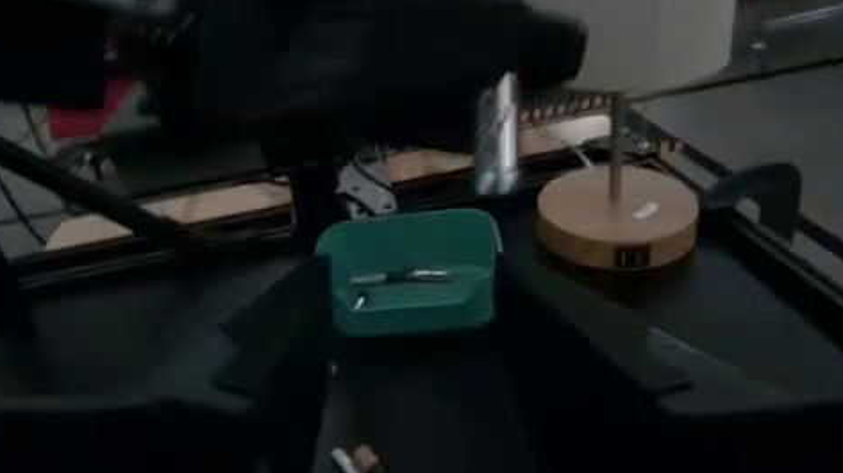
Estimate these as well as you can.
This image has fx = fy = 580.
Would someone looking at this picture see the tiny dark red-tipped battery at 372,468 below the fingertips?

yes

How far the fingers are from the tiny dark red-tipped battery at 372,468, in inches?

about 11.9in

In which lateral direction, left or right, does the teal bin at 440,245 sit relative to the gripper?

right

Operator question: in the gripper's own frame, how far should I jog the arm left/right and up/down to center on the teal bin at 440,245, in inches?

right by 2.7in and down by 7.5in

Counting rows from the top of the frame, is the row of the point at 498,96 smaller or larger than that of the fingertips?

smaller

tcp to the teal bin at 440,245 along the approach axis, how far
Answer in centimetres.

about 38.2cm

